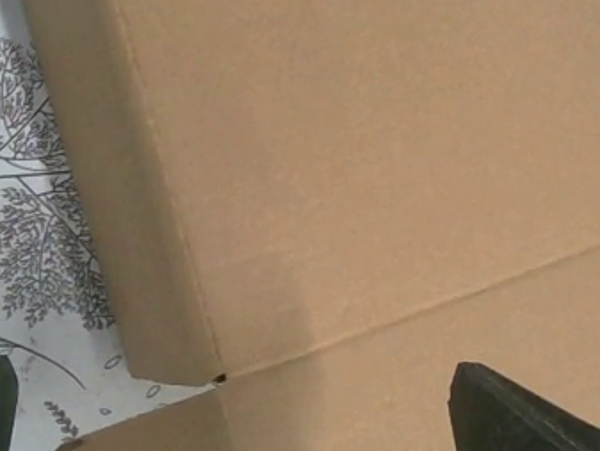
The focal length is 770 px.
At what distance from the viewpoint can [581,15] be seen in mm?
249

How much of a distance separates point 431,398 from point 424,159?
0.209 feet

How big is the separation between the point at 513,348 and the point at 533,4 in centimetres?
10.3

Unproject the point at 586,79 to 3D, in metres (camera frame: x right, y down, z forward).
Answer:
(0.088, -0.045, 0.246)

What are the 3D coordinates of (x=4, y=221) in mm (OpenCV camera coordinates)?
(-86, -1, 216)

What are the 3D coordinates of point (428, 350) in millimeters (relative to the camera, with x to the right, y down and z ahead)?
(33, 33, 202)

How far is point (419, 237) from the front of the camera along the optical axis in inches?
8.13

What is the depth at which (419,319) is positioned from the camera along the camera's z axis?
203mm

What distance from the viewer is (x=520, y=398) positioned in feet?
0.40

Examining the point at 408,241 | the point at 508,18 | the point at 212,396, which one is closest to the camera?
the point at 212,396

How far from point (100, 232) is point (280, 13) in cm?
7.9

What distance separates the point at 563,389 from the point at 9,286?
0.16 meters

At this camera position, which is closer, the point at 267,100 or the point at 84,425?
the point at 267,100

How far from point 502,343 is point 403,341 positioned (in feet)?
0.11

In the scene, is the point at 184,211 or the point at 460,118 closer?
the point at 184,211

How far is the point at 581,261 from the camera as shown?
23.5 centimetres

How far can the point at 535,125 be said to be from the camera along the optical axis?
0.23 m

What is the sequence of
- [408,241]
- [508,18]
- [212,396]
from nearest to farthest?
[212,396] → [408,241] → [508,18]

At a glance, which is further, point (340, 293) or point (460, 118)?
point (460, 118)

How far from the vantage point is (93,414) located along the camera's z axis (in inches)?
8.68

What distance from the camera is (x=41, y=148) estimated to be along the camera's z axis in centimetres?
22.5

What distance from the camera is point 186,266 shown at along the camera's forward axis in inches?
6.92
